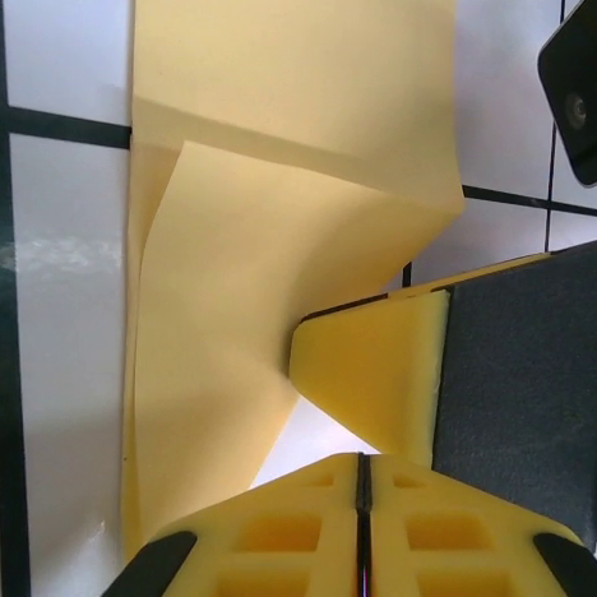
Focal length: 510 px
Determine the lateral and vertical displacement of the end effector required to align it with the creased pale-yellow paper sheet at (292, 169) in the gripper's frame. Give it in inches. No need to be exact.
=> 1 left / 2 up
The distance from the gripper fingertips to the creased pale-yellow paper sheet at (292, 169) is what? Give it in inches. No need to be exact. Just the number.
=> 3
